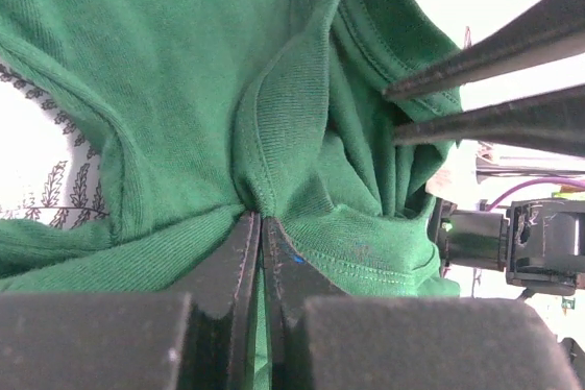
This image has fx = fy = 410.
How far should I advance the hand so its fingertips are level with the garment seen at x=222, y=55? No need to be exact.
4 cm
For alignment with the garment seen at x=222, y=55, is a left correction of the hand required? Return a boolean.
True
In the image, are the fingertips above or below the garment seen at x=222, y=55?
Below
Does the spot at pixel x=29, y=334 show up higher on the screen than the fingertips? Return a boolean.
False
